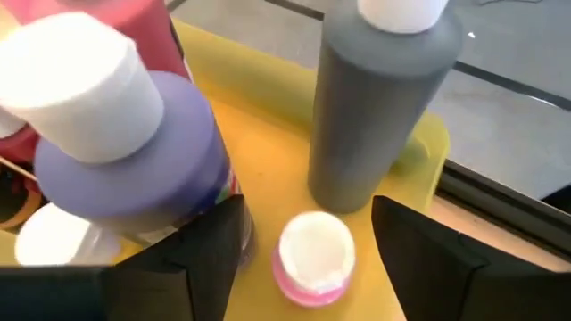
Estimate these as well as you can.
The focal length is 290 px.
Question: What sign is the white cap located at (78, 88)'s horizontal offset from centre if rightward counts as positive, positive or negative?
Answer: negative

Question: Suppose someone nudged the white cap located at (78, 88) farther from the gripper. In the camera's view, would it shift left or right?
Answer: left

Question: Which way should the camera pan to bring the grey bottle located at (384, 68) to the centre of the view, right or left?
Answer: right

Question: Suppose a cable pulls the white cap located at (78, 88) and the grey bottle located at (384, 68) toward the lens at the same speed. Does the grey bottle located at (384, 68) arrive first?
Answer: no

